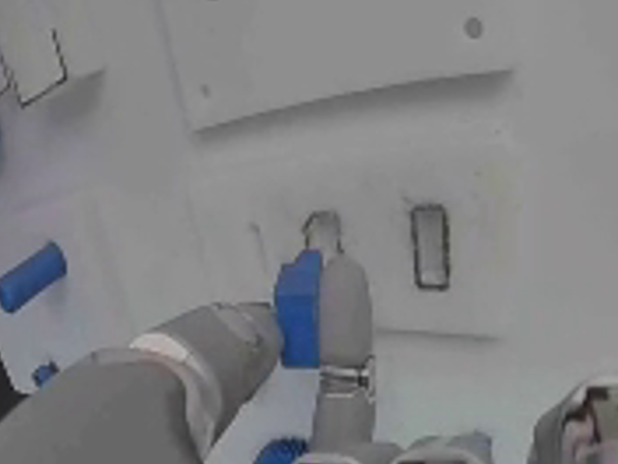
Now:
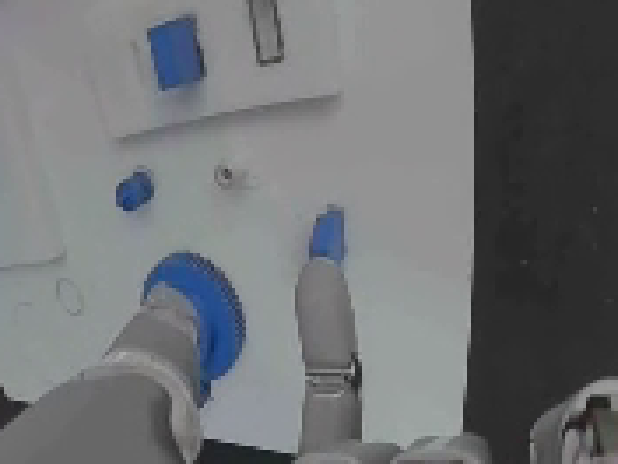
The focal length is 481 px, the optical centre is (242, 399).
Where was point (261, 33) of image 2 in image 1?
[423, 252]
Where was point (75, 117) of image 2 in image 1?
[176, 284]
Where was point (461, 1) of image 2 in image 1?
out of view
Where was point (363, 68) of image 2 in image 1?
[540, 307]
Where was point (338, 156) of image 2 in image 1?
[497, 392]
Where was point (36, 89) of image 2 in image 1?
[128, 243]
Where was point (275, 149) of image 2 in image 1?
[423, 371]
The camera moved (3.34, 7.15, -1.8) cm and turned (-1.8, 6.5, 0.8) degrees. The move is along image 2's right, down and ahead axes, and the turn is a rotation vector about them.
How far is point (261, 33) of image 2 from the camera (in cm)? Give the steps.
Match in image 1: (423, 252)
Lens distortion: too large to triangulate
Depth by eye ≈ 16.5 cm
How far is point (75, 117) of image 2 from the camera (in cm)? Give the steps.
Match in image 1: (176, 284)
Lens distortion: too large to triangulate
Depth by eye ≈ 23.1 cm
